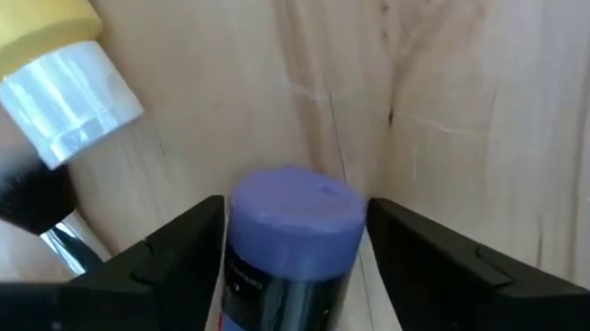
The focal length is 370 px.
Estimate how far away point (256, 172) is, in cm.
10.2
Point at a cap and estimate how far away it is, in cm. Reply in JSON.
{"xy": [67, 100], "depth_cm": 8.0}
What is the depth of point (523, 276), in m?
0.060
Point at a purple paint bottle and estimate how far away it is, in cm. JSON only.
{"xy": [295, 231], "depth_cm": 8.1}
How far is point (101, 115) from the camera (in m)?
0.083
